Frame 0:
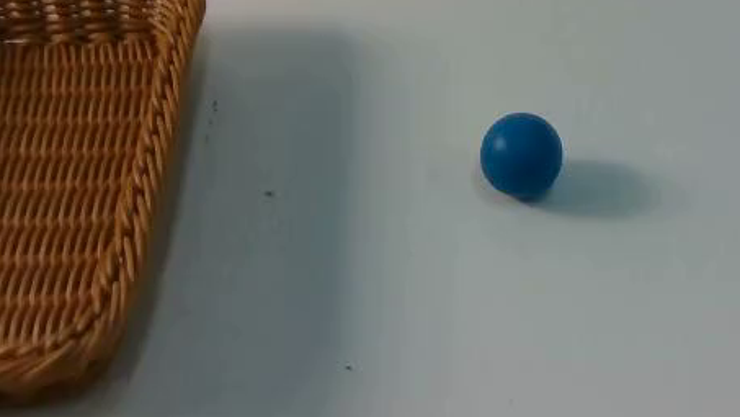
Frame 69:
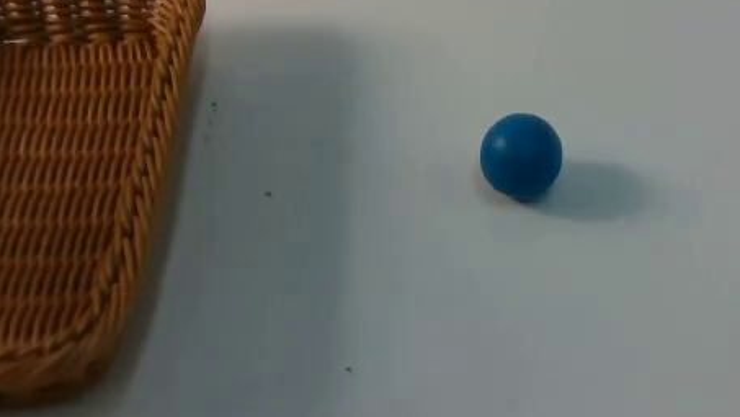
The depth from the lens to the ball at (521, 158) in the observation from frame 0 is 49.4 cm.
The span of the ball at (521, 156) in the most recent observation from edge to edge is 4.2 cm.
